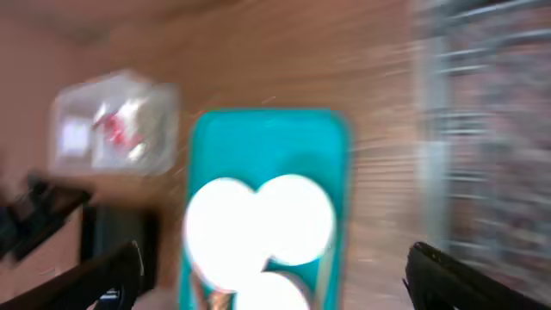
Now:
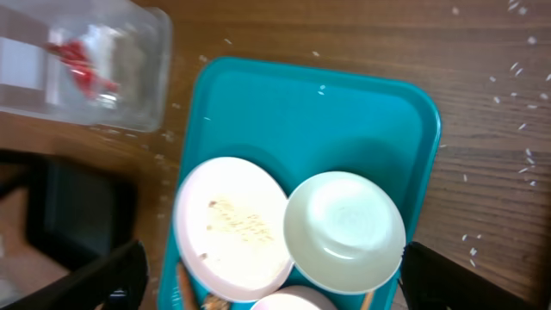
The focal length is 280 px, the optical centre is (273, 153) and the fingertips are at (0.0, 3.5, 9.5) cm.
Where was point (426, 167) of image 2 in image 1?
[348, 165]
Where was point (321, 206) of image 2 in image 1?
[279, 198]
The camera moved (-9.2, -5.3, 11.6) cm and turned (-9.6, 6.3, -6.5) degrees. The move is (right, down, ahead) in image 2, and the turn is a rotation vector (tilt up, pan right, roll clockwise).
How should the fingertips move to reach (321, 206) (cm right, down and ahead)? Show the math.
Same point in image 1: (279, 198)
Lens distortion: small
With the camera's turn undone = (279, 198) rotated by (9.6, -6.3, 6.5) degrees = (246, 149)
Parallax in x = 246 - 321 = -75 px
Pixels from centre = 246 - 273 = -27 px
Depth = (focal length * move right - pixels from centre * move ahead) / parallax = (280 * (-9.2) - (-27) * 11.6) / (-75) = (-2576 - (-313.2)) / (-75) = -2262.8 / (-75) = 30.2 cm
Right of the camera = (x - centre x) * depth / focal length = (321 - 273) * 30.2 / 280 = 5.2 cm
Down from the camera = (y - centre y) * depth / focal length = (206 - 153) * 30.2 / 280 = 5.7 cm
Offset = (right, down, depth) - fingertips = (5.2, 5.7, 30.2) - (0.0, 3.5, 9.5) = (5.2, 2.2, 20.7) cm
Between the fingers? no
